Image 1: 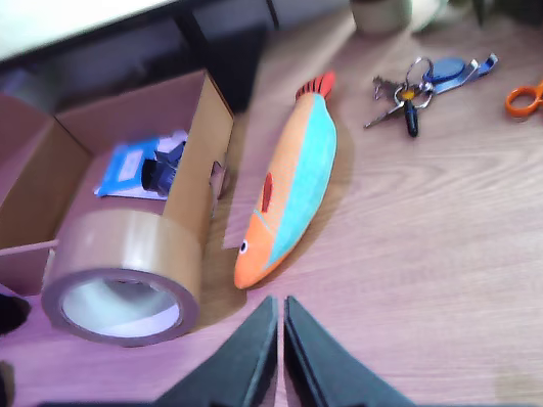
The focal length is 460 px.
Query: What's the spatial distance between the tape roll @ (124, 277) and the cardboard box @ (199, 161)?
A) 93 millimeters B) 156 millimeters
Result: B
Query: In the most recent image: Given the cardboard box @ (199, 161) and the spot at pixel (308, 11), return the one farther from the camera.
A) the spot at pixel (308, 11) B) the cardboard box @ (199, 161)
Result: A
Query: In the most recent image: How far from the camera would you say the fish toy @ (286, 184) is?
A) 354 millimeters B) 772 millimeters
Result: A
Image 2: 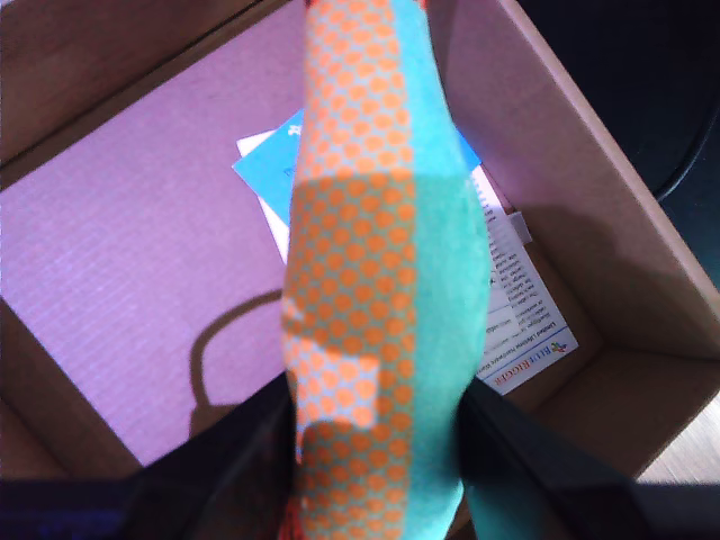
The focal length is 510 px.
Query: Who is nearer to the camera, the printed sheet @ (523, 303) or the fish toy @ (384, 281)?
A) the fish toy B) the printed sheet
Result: A
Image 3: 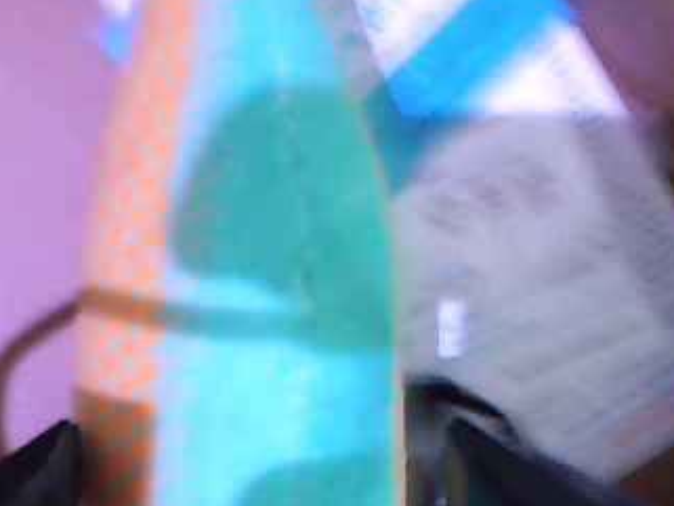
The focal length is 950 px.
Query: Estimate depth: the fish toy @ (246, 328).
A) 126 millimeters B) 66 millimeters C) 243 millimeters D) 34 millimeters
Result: A
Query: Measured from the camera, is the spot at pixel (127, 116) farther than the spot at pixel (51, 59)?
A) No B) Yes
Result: A
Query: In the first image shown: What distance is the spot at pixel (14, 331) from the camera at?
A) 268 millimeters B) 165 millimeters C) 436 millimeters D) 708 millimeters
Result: C
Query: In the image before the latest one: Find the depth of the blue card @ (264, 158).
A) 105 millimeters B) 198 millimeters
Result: B
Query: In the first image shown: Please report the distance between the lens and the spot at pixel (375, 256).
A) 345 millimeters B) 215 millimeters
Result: A
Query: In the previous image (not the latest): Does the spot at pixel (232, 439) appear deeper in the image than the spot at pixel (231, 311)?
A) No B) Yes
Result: A
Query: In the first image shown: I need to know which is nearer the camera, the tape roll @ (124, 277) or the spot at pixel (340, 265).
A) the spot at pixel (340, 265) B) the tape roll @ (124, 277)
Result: B
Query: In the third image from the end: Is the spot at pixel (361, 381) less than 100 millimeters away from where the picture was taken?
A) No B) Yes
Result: B
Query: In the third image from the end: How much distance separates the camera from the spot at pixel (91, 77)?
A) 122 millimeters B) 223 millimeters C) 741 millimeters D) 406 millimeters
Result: C
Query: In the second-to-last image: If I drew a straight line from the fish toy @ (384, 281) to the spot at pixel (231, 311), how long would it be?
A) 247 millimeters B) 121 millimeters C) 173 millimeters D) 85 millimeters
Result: B
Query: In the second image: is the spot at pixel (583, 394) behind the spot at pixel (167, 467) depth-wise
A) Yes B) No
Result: A
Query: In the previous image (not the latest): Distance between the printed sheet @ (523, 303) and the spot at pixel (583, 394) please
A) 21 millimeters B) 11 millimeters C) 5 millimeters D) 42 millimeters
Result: D
